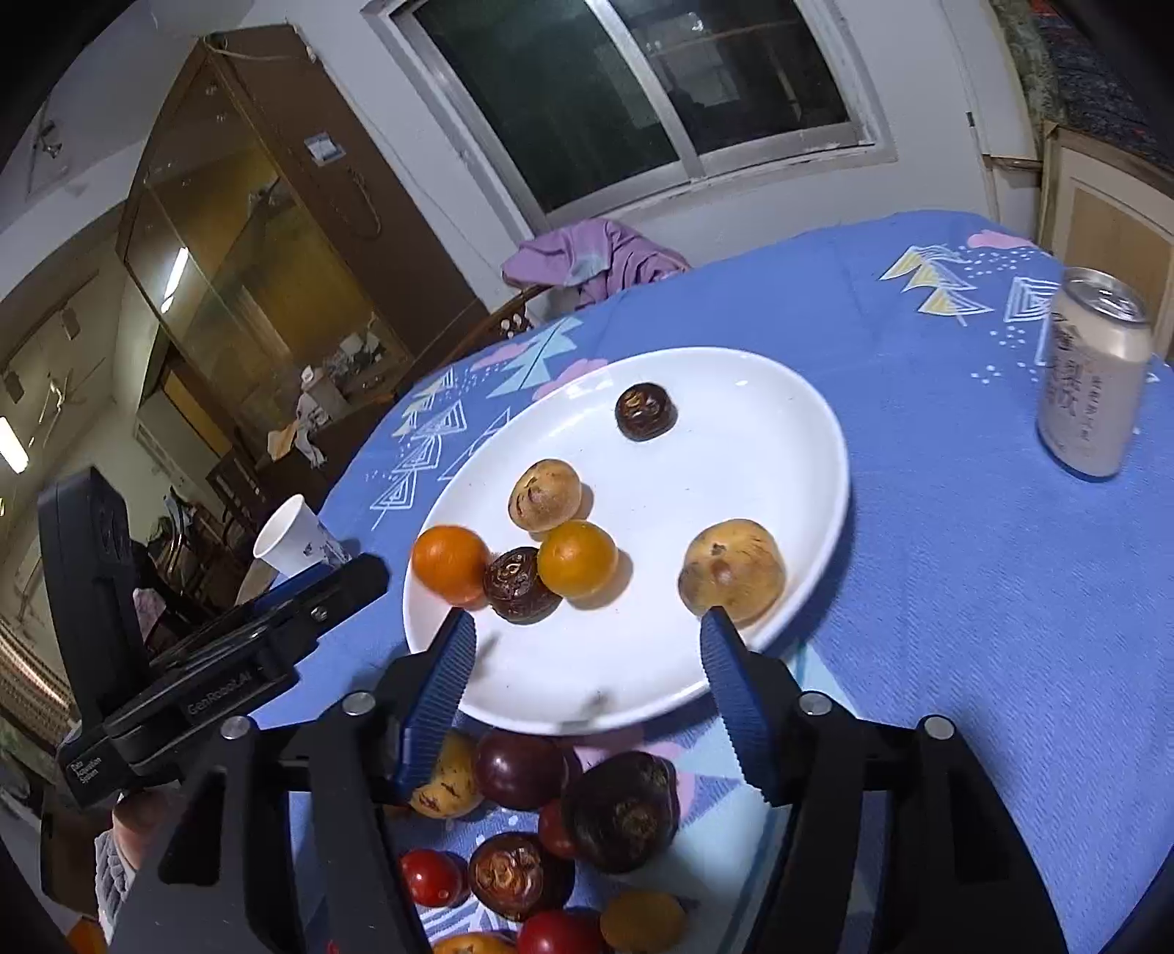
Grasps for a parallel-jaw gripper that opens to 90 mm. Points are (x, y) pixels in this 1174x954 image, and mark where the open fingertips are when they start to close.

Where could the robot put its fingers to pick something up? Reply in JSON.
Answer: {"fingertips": [[539, 583], [652, 551]]}

